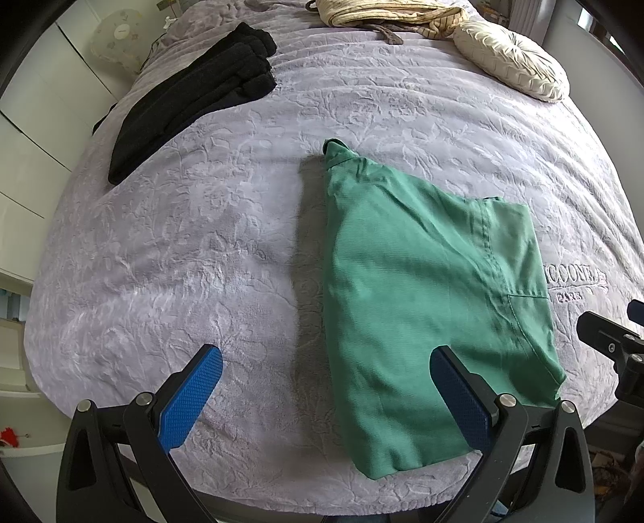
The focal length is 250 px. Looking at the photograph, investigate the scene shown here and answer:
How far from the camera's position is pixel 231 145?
0.35 m

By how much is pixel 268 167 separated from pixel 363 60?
0.36 m

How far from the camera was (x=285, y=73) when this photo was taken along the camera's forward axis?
0.40 metres

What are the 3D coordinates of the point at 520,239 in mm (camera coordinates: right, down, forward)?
(240, -41, 228)

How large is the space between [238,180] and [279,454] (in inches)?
14.60

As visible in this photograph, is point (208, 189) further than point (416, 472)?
Yes

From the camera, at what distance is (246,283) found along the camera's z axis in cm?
29.5

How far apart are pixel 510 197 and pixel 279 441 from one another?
447mm

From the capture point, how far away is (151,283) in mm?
306

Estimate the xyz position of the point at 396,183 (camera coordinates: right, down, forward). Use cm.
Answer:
(8.5, -10.2, 26.2)

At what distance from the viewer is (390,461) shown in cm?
16.7

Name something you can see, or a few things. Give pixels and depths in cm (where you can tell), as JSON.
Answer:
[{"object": "lilac bedspread", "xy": [201, 241], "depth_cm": 31.6}, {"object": "folded black garment", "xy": [193, 100], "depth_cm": 38.2}, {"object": "cream round cushion", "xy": [511, 60]}, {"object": "green garment", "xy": [423, 297], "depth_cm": 22.1}]

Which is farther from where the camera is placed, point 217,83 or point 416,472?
point 217,83

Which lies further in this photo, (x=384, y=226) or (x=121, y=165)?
(x=121, y=165)

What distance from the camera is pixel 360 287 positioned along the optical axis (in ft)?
0.76

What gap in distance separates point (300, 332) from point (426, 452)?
185 millimetres

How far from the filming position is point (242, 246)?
0.31 meters

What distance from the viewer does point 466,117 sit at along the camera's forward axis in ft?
1.07
